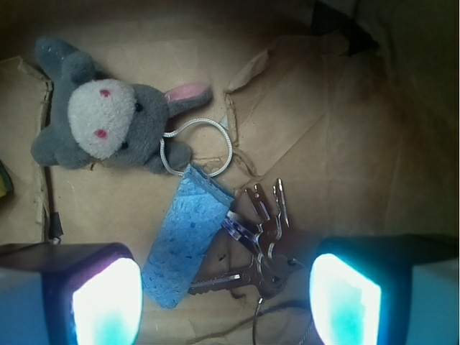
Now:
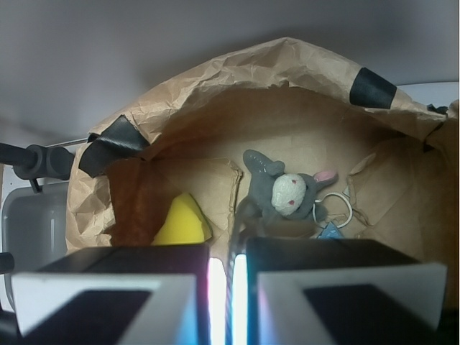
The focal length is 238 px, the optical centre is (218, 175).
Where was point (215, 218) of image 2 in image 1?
[15, 164]
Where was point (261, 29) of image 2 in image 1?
out of view
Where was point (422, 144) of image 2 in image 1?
[346, 45]
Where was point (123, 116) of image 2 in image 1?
out of view
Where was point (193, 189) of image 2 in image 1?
out of view
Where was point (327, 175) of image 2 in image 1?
[190, 92]
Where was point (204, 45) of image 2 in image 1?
out of view
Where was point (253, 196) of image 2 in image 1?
[54, 125]
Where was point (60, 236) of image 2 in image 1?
out of view
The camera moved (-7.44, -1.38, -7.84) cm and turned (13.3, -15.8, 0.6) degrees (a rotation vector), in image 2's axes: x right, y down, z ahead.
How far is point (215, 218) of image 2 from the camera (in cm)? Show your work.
Same point in image 1: (15, 164)
Lens distortion: too large to triangulate
Estimated depth ~ 23.0 cm
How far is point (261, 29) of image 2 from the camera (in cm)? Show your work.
Same point in image 1: out of view, so can't triangulate
Estimated depth ~ 13.6 cm
